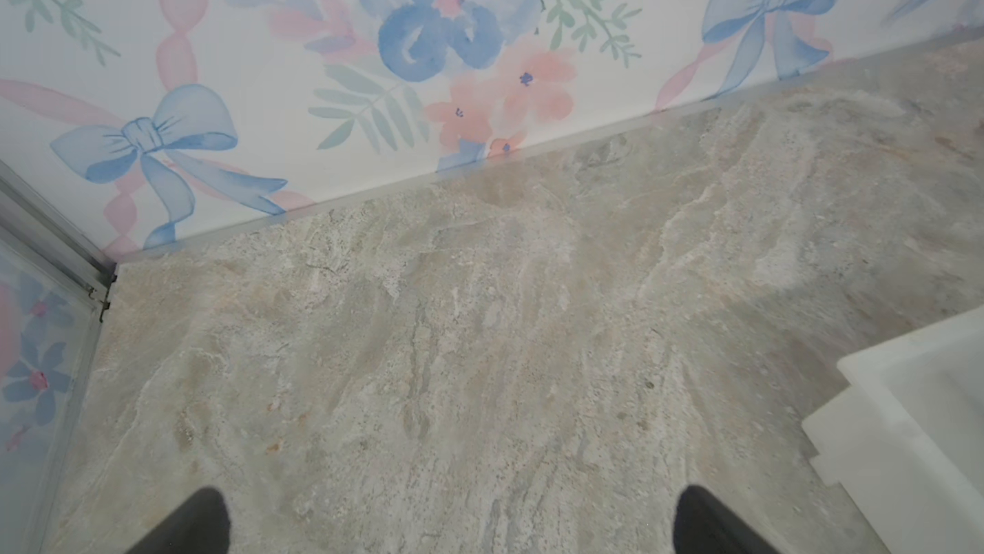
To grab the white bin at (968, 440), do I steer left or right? Right.
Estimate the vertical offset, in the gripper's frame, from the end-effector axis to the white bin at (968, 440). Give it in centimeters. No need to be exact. Down: 12 centimeters.
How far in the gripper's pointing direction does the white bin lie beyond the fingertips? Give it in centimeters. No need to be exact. ~12 centimeters.
